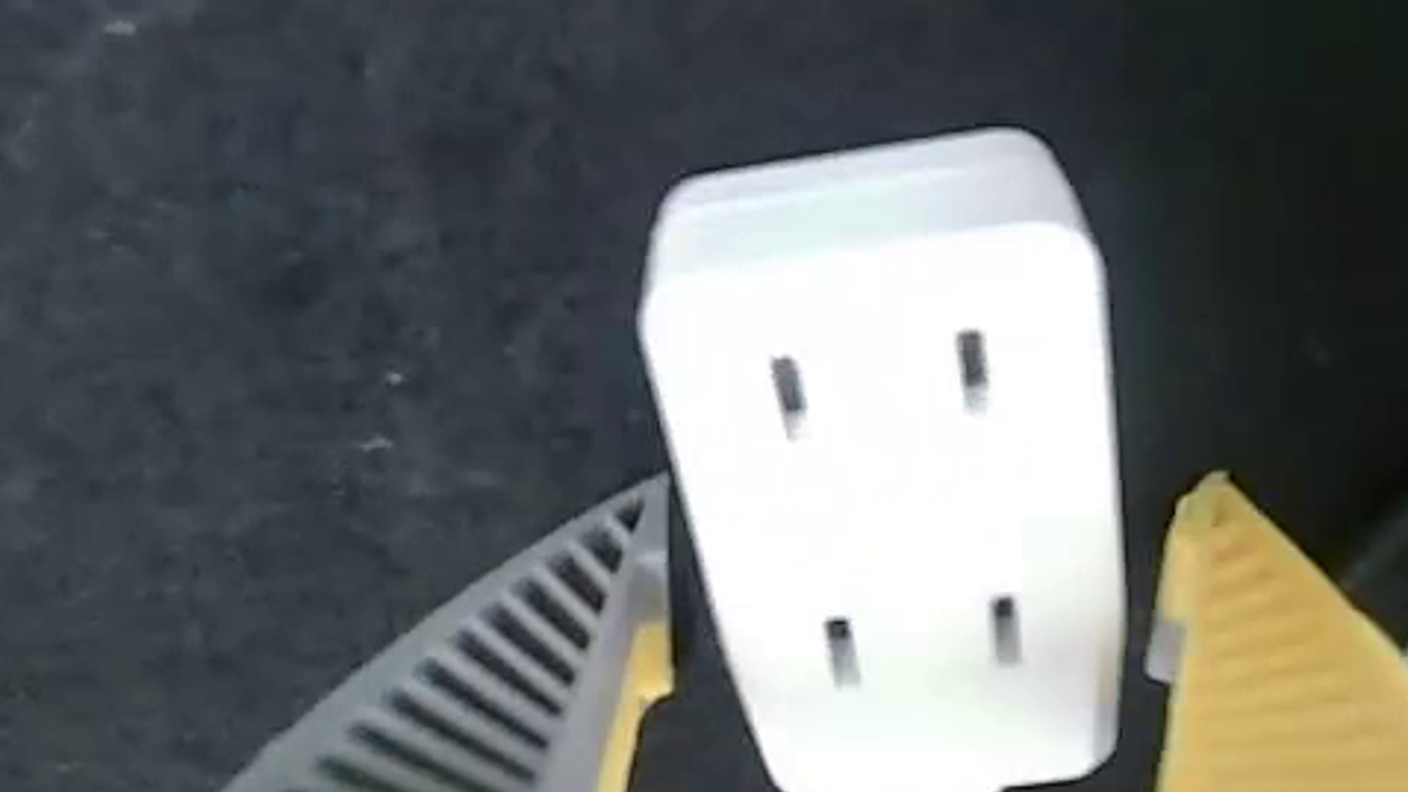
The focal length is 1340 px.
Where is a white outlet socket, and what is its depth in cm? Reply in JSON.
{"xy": [885, 457], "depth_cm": 8.4}
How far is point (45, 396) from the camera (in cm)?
10.3
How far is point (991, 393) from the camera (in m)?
0.082
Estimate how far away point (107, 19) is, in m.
0.087
